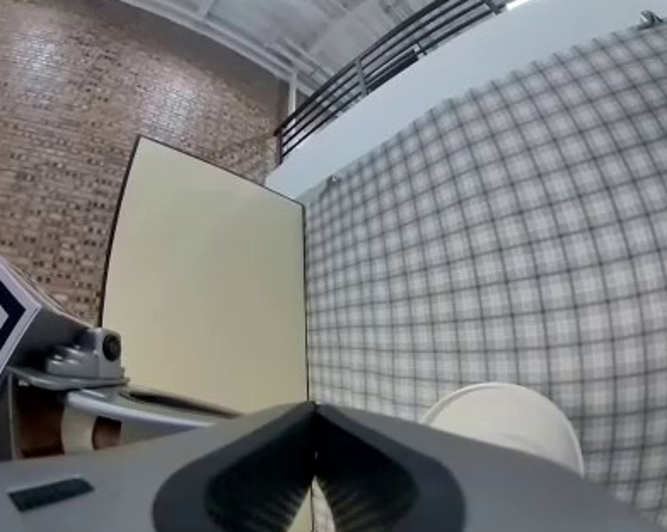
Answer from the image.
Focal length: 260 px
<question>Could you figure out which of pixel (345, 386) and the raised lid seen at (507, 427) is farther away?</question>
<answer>Probably pixel (345, 386).</answer>
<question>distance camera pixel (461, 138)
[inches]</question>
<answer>27.6 inches, roughly.</answer>
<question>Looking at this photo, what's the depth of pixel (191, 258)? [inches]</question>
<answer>Estimated at 34.1 inches.</answer>
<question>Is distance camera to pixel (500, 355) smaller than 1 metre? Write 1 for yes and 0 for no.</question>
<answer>1</answer>
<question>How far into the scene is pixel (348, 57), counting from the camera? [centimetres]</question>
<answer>319.7 centimetres.</answer>
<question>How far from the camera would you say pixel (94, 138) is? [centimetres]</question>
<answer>About 154.1 centimetres.</answer>
